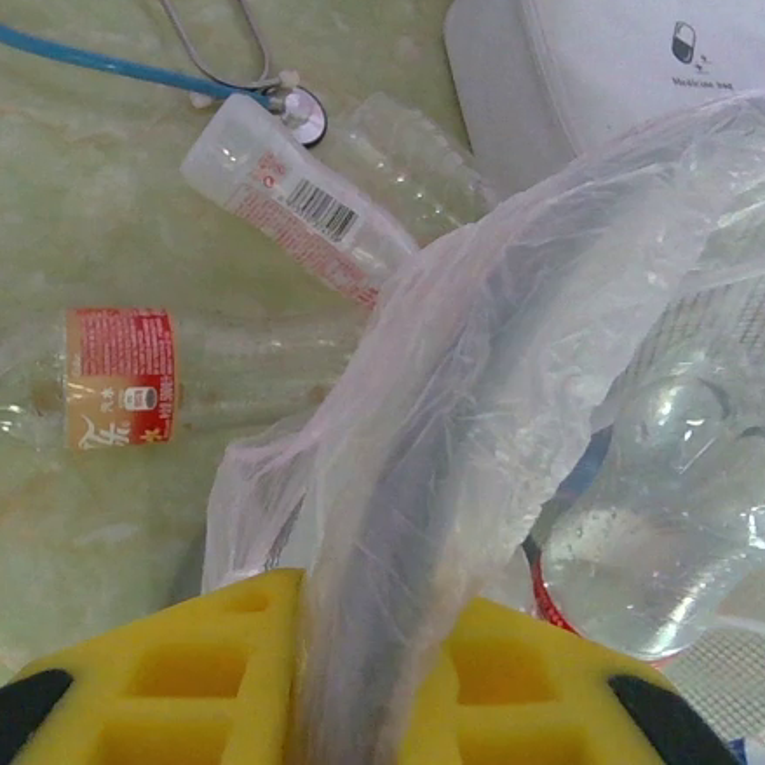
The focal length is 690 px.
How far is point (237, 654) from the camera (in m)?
0.07
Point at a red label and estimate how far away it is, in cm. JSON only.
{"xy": [121, 389], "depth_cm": 28.7}
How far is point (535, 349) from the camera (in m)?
0.08
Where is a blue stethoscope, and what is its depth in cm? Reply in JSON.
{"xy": [295, 103], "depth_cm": 42.3}
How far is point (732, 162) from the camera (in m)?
0.09
